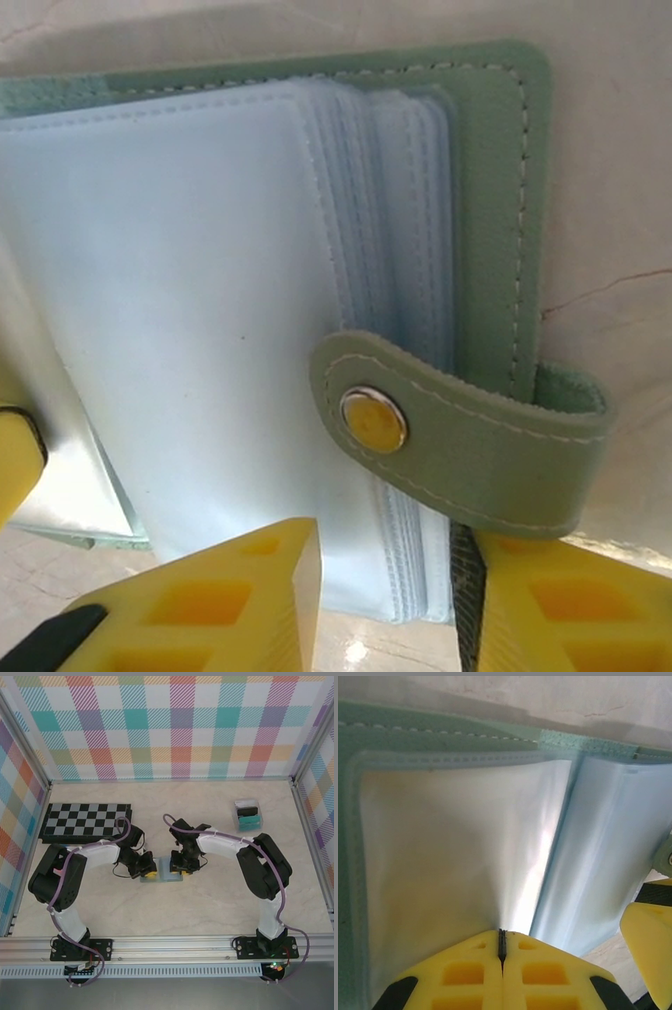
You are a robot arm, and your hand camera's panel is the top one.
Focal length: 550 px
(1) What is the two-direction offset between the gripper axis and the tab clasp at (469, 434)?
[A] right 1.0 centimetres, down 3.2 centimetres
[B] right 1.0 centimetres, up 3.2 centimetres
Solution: B
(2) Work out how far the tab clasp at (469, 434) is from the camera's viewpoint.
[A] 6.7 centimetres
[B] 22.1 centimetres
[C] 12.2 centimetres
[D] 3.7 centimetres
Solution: A
